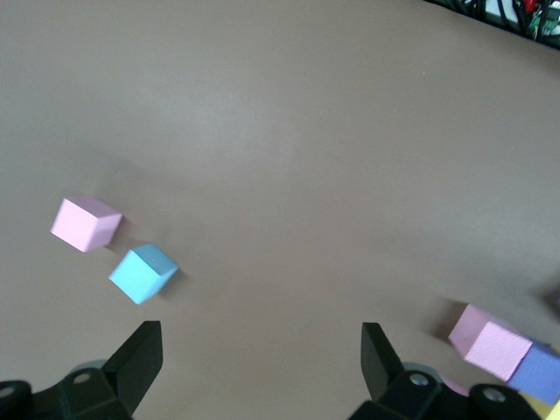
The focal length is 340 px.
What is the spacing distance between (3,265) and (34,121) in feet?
0.868

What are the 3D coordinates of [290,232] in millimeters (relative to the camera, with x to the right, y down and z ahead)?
(13, 29, 523)

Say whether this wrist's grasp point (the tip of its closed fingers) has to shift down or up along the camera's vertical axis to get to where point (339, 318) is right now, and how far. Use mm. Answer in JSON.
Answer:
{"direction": "down", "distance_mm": 101}

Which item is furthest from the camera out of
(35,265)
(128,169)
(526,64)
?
(35,265)

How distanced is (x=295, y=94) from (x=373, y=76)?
0.115 m

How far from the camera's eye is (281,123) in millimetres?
510

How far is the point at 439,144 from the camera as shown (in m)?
0.482

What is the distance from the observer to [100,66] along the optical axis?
54.1cm

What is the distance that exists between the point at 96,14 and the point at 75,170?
251 millimetres

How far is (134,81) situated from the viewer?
0.535 metres

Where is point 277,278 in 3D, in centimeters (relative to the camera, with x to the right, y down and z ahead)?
(-0.8, 10.2, 53.3)

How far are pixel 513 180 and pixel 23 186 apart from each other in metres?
0.781

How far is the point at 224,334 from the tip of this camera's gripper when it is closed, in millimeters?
422

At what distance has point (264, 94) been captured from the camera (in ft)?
1.671

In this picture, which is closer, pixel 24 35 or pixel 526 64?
pixel 526 64

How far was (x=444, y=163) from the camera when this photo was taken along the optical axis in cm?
48.4

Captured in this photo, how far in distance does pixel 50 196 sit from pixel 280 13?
0.482 m

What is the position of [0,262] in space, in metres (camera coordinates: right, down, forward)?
(-0.505, 0.088, 0.602)

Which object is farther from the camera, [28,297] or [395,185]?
[28,297]

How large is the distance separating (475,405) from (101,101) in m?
0.618

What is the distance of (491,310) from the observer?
19.47 inches

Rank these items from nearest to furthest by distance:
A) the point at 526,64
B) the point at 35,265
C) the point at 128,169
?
the point at 526,64 → the point at 128,169 → the point at 35,265

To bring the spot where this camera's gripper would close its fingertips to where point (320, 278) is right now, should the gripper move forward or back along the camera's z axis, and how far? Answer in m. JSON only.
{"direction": "forward", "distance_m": 0.359}

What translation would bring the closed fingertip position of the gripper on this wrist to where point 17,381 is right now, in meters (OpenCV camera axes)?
(-0.071, -0.011, -0.061)

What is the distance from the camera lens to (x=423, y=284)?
1.652 feet

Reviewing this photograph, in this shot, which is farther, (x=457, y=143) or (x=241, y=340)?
(x=241, y=340)

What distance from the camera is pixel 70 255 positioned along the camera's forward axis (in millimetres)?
581
